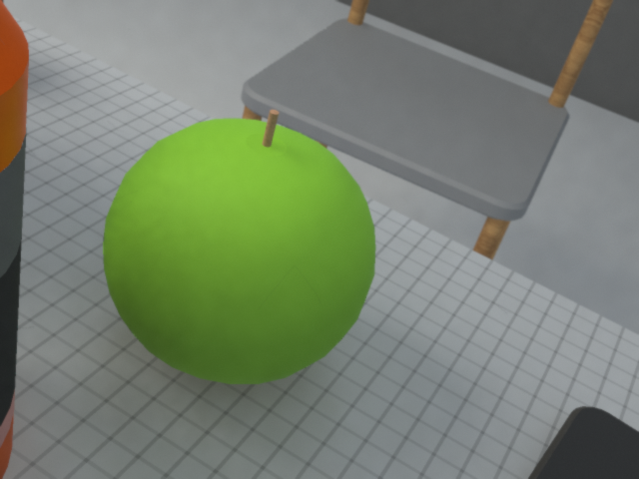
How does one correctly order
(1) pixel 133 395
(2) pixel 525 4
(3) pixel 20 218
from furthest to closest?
(2) pixel 525 4 → (1) pixel 133 395 → (3) pixel 20 218

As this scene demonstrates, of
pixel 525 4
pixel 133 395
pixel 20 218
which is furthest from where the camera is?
pixel 525 4

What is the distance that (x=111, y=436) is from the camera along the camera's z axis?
0.749 feet

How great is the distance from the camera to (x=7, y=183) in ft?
0.509

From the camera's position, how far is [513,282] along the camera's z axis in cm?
33.4

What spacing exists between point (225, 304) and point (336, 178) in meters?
0.048

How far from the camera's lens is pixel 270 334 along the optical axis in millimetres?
216

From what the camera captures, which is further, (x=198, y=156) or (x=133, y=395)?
(x=133, y=395)

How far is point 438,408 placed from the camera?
26.7 centimetres

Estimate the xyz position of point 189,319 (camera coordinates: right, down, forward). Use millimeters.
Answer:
(-33, 21, 214)

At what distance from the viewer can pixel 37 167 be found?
318mm

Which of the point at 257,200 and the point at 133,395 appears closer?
the point at 257,200

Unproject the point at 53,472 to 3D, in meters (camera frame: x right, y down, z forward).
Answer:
(-0.068, 0.060, 0.215)

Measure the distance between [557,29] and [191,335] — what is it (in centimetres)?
263.5

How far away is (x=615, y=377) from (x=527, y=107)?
1.128 meters

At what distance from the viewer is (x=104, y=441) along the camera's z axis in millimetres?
226

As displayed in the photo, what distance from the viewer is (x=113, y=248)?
0.737 ft

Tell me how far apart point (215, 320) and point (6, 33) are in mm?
91

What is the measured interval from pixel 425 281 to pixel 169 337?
0.129 meters

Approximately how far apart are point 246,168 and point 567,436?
0.132 meters

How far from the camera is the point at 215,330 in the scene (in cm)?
21.4

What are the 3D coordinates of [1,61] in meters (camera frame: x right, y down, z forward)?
(-0.055, -0.031, 0.143)
